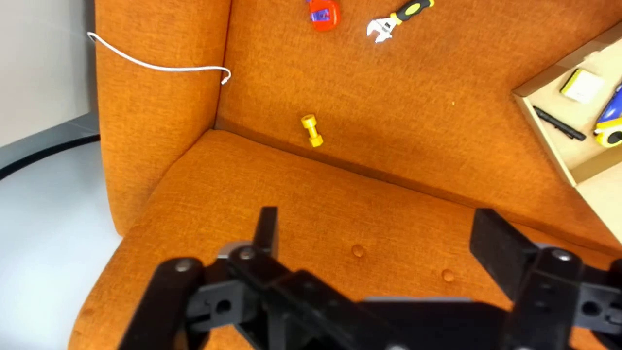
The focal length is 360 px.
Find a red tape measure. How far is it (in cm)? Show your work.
Location: (324, 15)
Edge pixels: (310, 15), (339, 15)
Apparent size = 339 − 310 = 29 px
True size ≈ 5.8 cm
Depth = focal length × true size ÷ apparent size = 360 × 5.8 ÷ 29 = 72.0 cm
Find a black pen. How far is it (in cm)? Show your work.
Location: (559, 124)
Edge pixels: (535, 111), (583, 140)
Apparent size = √((583 − 535)² + (140 − 111)²) = 56 px
True size ≈ 12.2 cm
Depth = focal length × true size ÷ apparent size = 360 × 12.2 ÷ 56 = 78.4 cm
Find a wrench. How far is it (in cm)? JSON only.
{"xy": [396, 20], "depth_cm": 70.6}
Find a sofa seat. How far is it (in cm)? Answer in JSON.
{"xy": [437, 145], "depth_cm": 81.7}
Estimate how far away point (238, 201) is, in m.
0.703
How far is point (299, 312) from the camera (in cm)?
8.5
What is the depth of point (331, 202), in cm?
74.6
